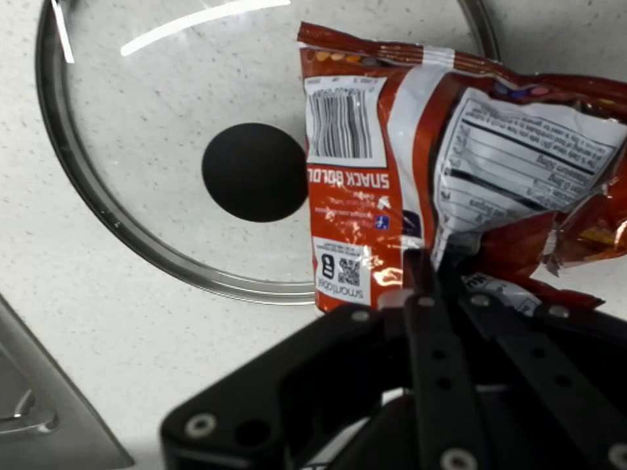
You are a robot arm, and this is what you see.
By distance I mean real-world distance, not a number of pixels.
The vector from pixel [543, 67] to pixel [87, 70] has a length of 27.1 centimetres.
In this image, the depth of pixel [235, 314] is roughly 40.3 centimetres.
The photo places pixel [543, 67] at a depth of 27.0 centimetres.
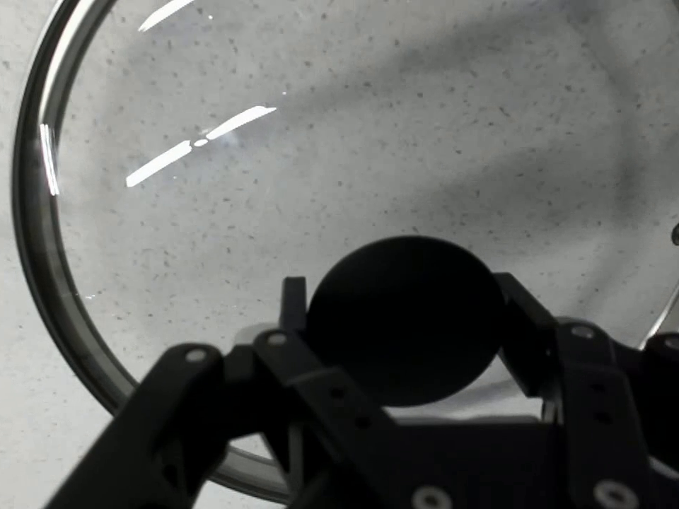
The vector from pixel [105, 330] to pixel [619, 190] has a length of 28.7 centimetres.
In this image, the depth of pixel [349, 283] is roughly 14.7 centimetres.
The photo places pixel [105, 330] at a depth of 29.0 centimetres.
